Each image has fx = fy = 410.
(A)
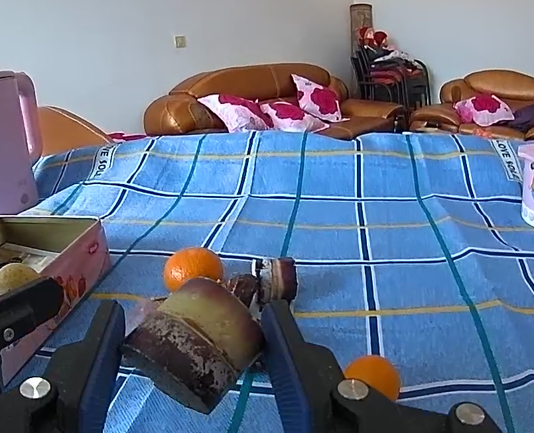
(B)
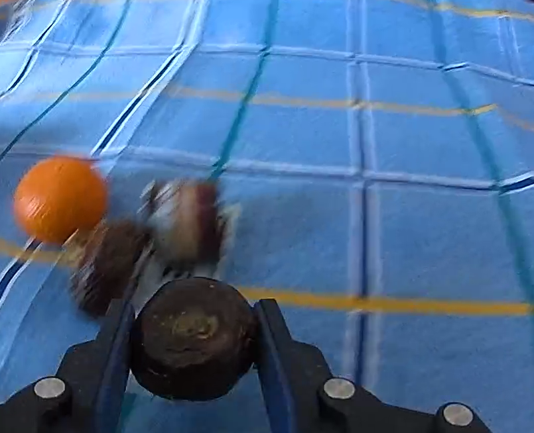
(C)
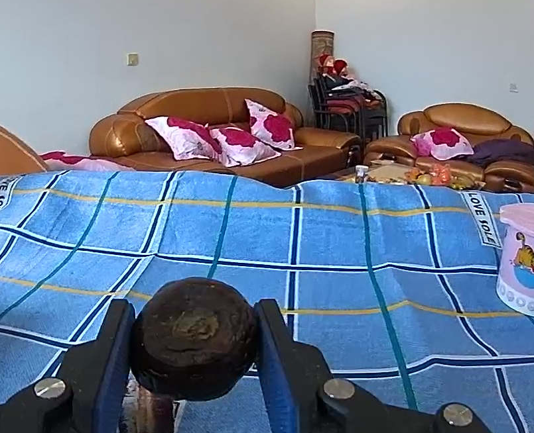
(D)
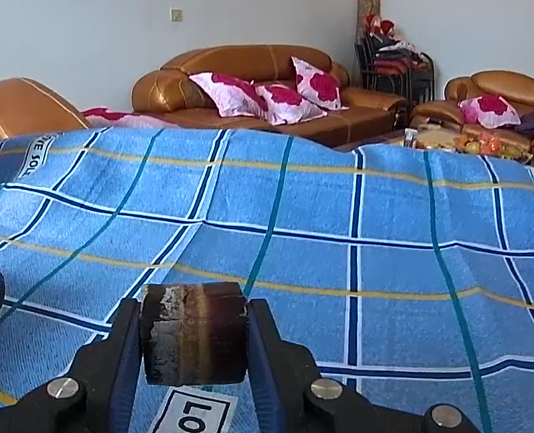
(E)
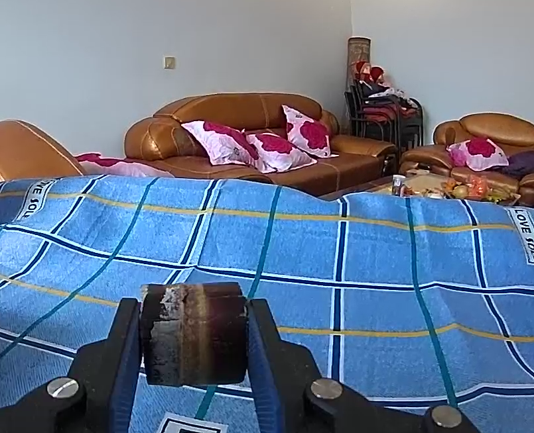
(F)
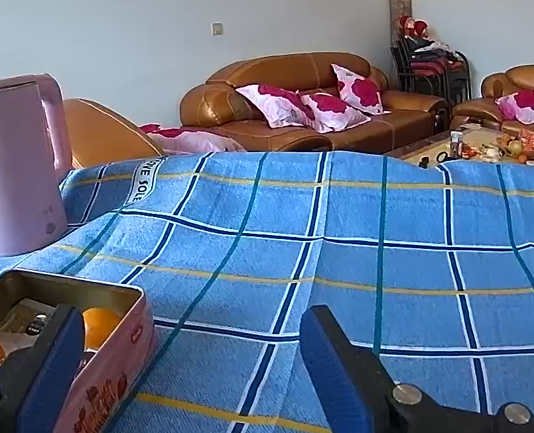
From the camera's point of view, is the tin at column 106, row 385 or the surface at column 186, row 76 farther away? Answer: the surface at column 186, row 76
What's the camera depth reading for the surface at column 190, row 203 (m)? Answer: 0.47 m
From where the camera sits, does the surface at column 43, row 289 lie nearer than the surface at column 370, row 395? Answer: no
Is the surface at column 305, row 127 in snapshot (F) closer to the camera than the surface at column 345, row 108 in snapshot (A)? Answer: yes
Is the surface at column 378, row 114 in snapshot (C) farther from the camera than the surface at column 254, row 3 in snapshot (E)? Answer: yes
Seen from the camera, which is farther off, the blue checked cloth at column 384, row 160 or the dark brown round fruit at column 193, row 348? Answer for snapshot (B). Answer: the blue checked cloth
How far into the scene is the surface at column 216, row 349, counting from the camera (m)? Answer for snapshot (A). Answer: 0.10 m
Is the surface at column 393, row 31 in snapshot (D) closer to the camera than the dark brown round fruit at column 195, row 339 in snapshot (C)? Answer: no
